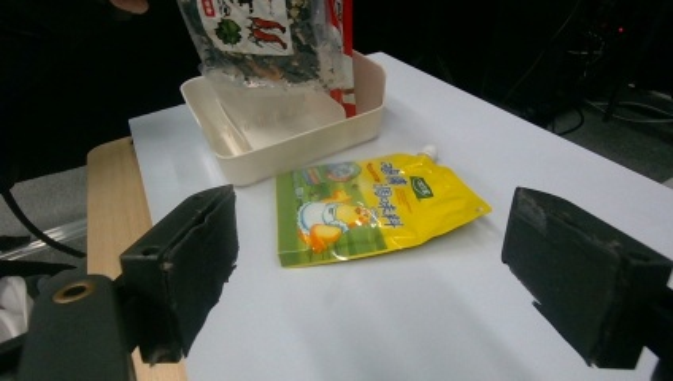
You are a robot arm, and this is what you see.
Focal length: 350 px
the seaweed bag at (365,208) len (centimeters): 19.9
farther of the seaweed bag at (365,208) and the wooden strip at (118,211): wooden strip
